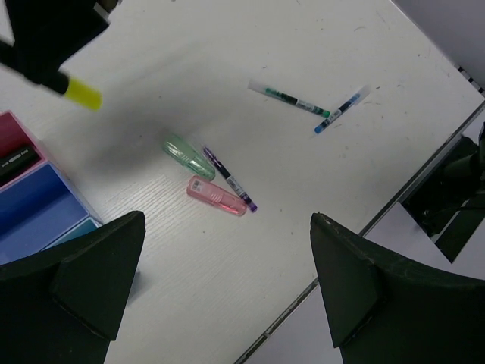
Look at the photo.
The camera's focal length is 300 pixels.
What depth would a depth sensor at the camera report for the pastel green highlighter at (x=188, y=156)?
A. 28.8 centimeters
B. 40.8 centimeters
B. 40.8 centimeters
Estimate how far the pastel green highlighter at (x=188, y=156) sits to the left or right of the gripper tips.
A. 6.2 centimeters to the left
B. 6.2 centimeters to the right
A. 6.2 centimeters to the left
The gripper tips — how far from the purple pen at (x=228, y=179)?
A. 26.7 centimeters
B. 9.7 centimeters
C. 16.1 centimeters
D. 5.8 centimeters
A. 26.7 centimeters
